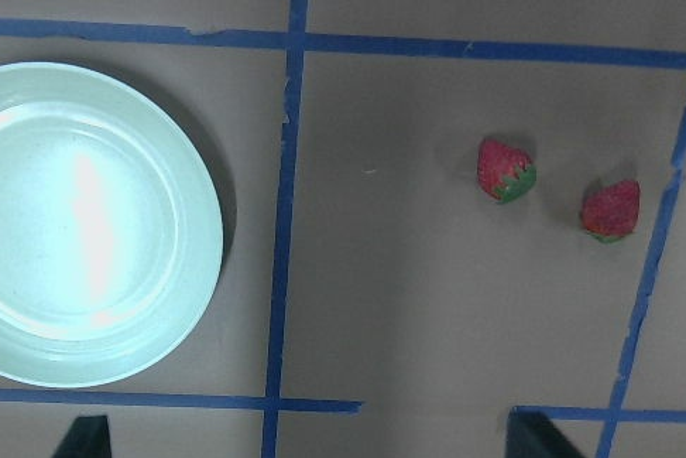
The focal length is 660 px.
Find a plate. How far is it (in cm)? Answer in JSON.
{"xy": [55, 229], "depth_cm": 40.8}
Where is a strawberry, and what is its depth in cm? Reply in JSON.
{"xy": [507, 173], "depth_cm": 37.5}
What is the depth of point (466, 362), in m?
0.447
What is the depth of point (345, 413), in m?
0.459
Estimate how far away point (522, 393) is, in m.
0.455
